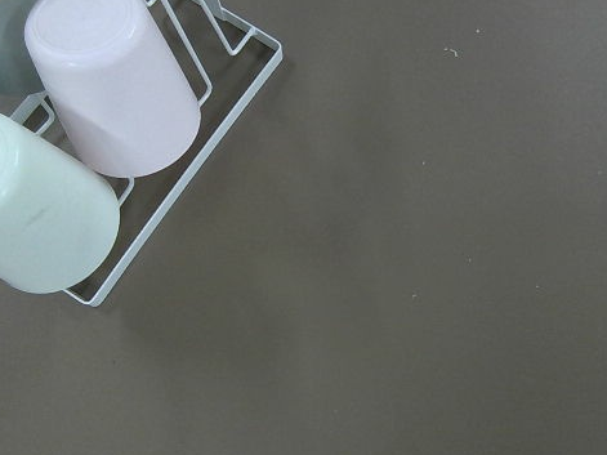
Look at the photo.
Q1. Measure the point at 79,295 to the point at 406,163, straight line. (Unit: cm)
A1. About 23.9 cm apart.

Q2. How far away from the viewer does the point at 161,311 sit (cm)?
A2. About 40.2 cm from the camera.

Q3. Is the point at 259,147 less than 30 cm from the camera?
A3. No.

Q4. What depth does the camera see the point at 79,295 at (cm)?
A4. Around 40.3 cm.

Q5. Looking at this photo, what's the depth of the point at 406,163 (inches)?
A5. About 16.6 in.

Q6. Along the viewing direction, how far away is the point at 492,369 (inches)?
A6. It's about 15.1 in away.

